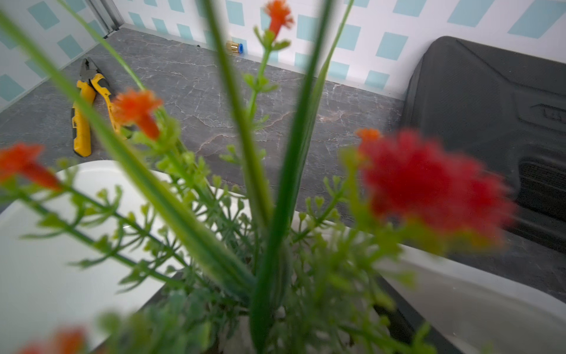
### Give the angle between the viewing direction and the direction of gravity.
roughly 30 deg

